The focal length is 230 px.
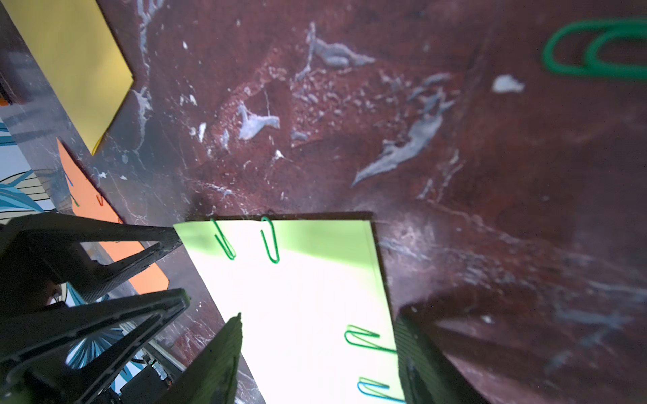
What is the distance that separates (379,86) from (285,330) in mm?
143

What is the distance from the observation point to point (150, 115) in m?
0.141

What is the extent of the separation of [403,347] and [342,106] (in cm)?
8.7

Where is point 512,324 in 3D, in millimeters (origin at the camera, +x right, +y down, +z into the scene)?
(62, 37, 72)

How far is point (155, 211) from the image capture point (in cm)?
19.4

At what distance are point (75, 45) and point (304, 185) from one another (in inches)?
7.75

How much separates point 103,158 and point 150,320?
0.167m

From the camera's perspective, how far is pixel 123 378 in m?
0.410

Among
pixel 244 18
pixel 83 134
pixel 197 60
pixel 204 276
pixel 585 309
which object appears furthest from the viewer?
pixel 83 134

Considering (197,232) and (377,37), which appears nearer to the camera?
(377,37)

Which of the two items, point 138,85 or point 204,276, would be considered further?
point 204,276

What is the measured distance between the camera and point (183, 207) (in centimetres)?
16.3

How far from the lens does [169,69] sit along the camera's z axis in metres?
0.115

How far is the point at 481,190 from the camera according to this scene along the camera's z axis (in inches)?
2.49

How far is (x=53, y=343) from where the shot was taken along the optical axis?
9.9 cm

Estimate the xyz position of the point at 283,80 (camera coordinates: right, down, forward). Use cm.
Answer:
(-1.2, -4.0, 8.3)

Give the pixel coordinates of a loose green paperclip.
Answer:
[595,48]

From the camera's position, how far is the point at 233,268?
0.505ft
